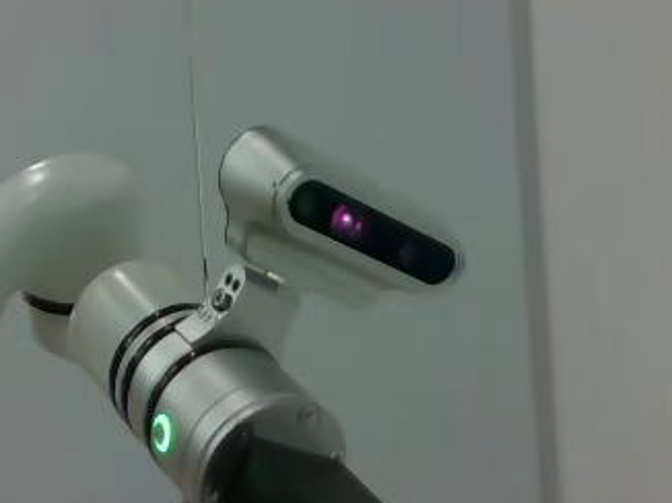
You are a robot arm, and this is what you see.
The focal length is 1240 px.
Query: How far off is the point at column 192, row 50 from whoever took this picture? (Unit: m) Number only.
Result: 1.39
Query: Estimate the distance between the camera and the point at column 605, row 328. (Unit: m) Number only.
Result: 1.20
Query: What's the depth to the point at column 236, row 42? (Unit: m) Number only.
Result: 1.39
